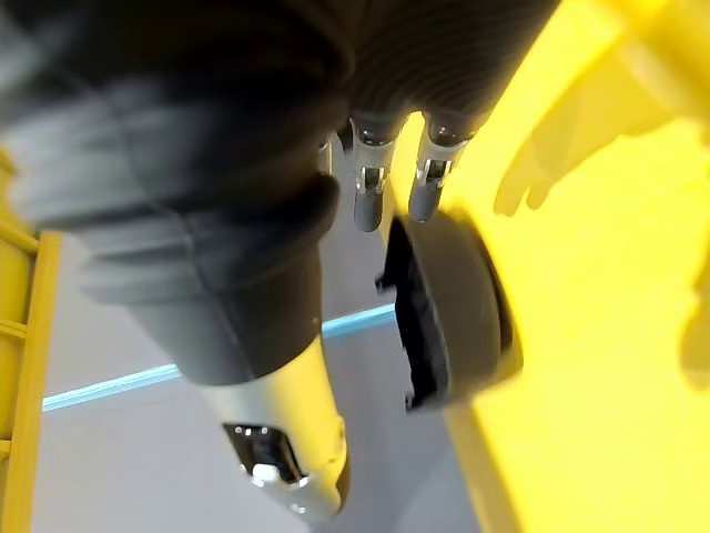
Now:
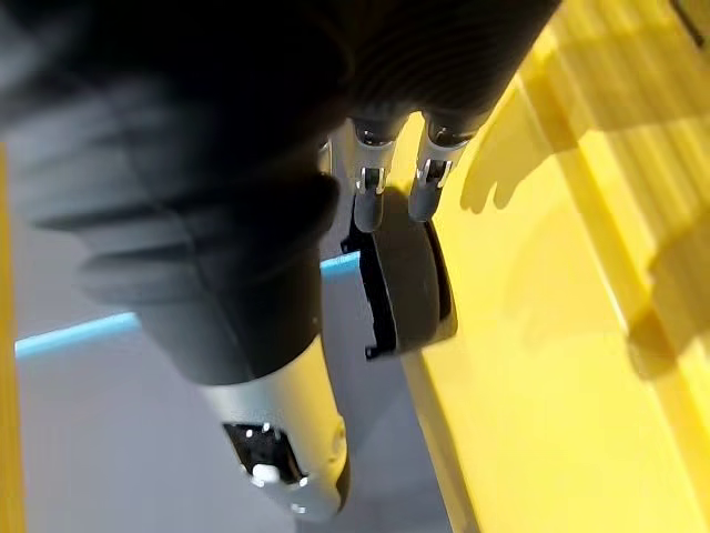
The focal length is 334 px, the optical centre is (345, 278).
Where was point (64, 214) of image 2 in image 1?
on the gripper
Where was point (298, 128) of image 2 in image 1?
on the gripper
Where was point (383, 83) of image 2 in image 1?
on the gripper
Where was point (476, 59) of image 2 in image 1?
on the gripper
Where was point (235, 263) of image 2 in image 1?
on the gripper
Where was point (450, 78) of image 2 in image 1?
on the gripper
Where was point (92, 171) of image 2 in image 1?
on the gripper
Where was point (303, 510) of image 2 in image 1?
on the gripper
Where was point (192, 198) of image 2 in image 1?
on the gripper
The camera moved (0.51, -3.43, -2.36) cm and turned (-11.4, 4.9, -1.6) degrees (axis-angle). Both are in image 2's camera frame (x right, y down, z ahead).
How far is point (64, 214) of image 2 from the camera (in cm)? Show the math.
In image 1: it moves with the camera, so can't triangulate
Estimated depth ≈ 5.4 cm
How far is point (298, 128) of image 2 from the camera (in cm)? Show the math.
In image 1: it moves with the camera, so can't triangulate
Estimated depth ≈ 5.5 cm
